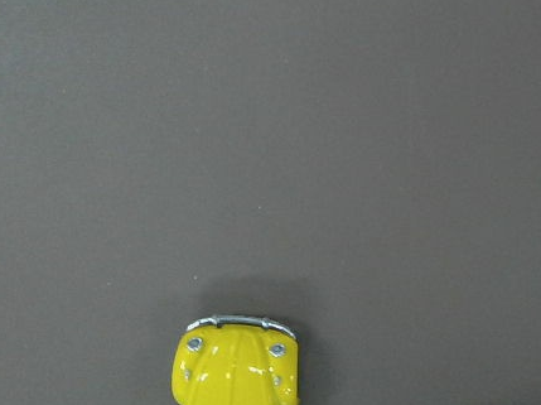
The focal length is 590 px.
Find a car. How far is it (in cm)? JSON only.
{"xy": [236, 365], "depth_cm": 22.1}
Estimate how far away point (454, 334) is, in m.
0.24
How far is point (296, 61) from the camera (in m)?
0.23
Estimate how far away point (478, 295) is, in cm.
24.2
